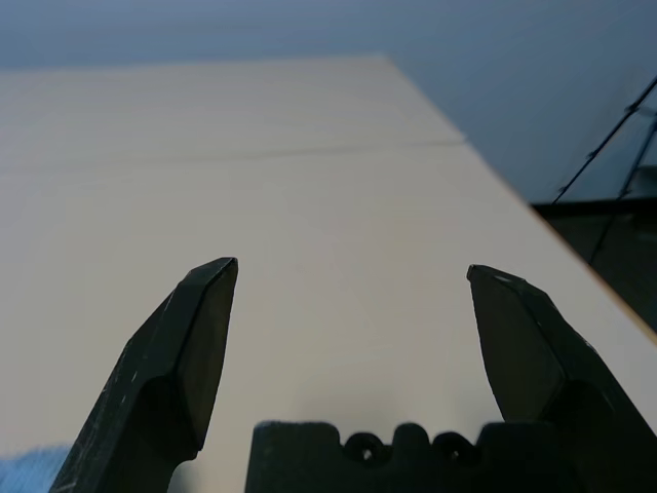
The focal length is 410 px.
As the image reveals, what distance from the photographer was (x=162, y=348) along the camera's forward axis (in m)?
0.08

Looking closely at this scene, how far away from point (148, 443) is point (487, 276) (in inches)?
3.63

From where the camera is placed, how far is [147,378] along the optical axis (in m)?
0.07

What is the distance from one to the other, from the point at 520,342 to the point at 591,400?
0.066 feet

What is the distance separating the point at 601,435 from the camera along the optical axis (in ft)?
0.24

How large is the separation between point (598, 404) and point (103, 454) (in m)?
0.08

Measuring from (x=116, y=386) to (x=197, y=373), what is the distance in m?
0.02

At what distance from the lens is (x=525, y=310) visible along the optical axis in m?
0.09

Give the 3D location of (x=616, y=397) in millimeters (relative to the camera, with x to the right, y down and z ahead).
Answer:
(53, 27, 72)

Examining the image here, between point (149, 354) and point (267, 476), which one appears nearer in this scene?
point (267, 476)

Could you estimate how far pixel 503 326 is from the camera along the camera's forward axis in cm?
10.2

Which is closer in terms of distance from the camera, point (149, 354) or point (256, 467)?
point (256, 467)

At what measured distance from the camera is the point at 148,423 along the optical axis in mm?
71

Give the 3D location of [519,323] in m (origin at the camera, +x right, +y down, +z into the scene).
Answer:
(0.046, 0.018, 0.094)

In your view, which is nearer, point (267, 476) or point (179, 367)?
point (267, 476)

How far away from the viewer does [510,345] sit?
0.10 meters

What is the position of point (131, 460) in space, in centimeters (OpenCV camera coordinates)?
(-3.1, 3.5, 6.5)

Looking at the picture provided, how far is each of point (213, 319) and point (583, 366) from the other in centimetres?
8.0

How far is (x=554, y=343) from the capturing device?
3.26 inches

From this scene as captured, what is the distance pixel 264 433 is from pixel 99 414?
0.093ft

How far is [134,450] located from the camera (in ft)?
0.22
